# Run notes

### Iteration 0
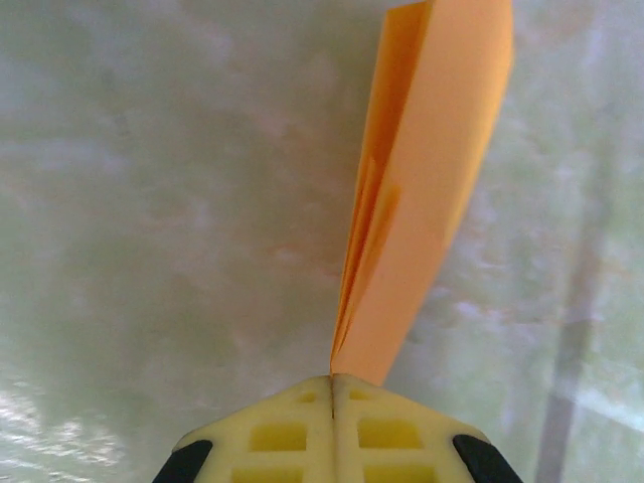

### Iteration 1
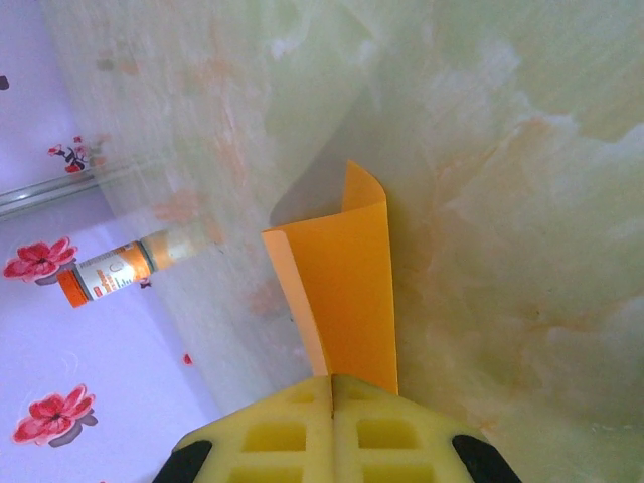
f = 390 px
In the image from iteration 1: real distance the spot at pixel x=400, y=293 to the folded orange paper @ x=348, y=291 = 16 millimeters
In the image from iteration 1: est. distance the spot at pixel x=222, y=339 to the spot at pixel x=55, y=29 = 358 millimeters
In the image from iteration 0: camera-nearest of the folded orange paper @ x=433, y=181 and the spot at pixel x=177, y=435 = the spot at pixel x=177, y=435
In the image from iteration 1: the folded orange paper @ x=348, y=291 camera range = 105 millimeters
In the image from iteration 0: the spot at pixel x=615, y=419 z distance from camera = 278 millimeters
